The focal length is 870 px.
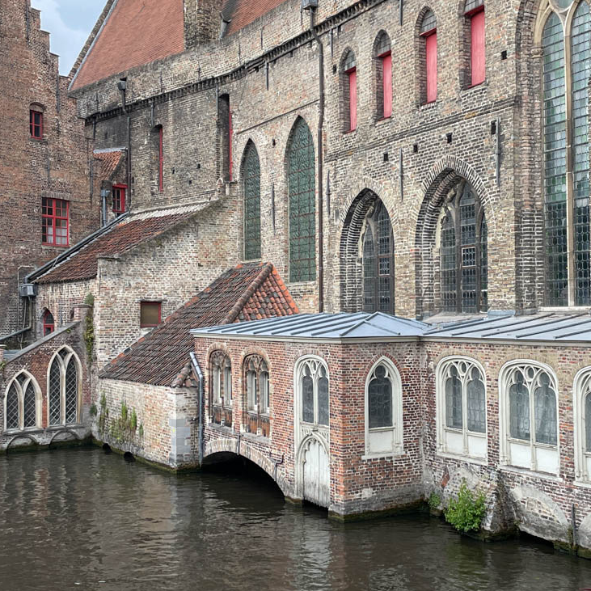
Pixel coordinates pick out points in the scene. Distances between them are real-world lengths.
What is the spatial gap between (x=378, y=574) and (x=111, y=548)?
374cm

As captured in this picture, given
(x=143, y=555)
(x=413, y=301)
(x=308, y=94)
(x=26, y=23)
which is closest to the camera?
(x=143, y=555)

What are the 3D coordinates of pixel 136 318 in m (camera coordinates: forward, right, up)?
(20.74, -3.72, -0.53)

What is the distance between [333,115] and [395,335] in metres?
7.39

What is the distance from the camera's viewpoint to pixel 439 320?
1534 centimetres

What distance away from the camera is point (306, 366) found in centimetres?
1325

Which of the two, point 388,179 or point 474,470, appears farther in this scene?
point 388,179

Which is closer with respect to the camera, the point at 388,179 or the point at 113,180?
the point at 388,179

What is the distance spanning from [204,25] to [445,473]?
1602 centimetres

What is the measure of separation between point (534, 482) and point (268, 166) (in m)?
12.5

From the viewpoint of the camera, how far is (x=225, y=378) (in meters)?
16.0

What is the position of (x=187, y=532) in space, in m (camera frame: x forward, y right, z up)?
(12.35, -1.47, -3.26)

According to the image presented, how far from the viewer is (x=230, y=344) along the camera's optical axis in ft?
51.4

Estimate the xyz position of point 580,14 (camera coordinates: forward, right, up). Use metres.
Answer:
(12.51, 4.25, 4.18)

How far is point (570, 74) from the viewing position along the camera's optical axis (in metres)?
12.7

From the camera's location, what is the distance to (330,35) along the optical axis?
18369mm

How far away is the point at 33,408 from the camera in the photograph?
20069 mm

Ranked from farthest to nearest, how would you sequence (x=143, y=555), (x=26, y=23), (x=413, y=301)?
(x=26, y=23) → (x=413, y=301) → (x=143, y=555)

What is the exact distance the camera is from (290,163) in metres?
20.7

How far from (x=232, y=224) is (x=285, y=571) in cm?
1344

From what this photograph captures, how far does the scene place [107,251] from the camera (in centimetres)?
2326

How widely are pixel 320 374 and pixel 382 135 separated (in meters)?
5.99
